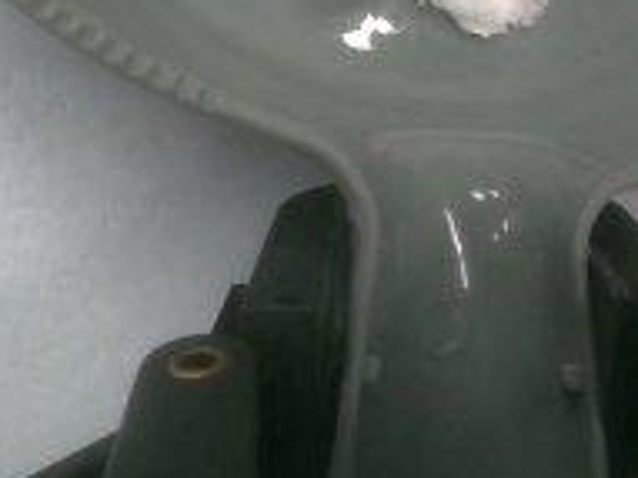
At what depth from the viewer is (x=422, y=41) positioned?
0.338 feet

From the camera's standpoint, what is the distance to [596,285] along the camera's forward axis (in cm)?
8.1

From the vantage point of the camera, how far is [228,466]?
0.191 feet

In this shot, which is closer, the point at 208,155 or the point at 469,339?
the point at 469,339

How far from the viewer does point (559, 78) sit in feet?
0.348

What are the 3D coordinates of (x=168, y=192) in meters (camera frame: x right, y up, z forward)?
(-0.023, 0.007, 0.113)

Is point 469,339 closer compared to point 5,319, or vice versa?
point 469,339

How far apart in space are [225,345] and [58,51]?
0.214ft

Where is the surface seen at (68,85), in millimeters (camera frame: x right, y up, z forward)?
(-38, 24, 113)

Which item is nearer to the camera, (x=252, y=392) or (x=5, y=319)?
(x=252, y=392)

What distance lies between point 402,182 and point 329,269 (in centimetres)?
1.7

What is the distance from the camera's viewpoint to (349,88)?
99mm

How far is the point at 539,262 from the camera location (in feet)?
0.274

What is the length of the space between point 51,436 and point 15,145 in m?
0.043

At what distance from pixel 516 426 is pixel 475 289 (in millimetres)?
16

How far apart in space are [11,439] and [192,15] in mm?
63

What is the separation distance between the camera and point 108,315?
0.109 meters

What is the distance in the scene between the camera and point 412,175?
9.0 centimetres

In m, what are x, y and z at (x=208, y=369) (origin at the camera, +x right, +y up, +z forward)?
(-0.010, -0.012, 0.070)

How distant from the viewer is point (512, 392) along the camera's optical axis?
7.7 centimetres

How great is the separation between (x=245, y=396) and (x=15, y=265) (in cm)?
5.7
